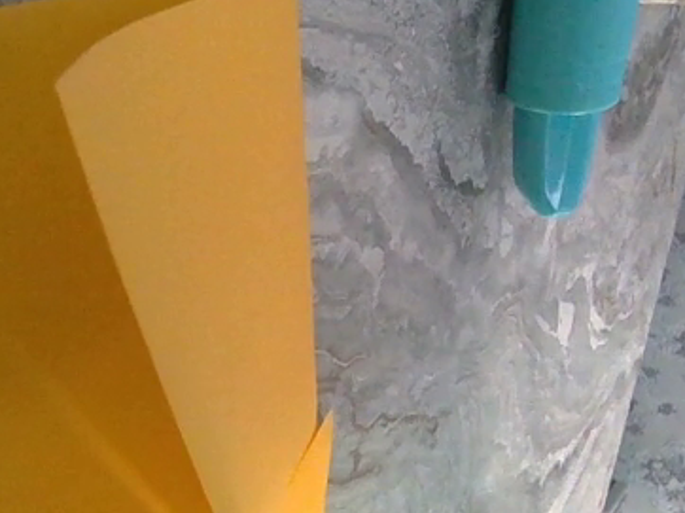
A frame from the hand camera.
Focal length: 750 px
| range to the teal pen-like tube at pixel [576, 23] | 21.1 cm |
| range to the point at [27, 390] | 10.1 cm |
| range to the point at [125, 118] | 10.8 cm |
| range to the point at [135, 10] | 10.8 cm |
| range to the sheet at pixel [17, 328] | 9.8 cm |
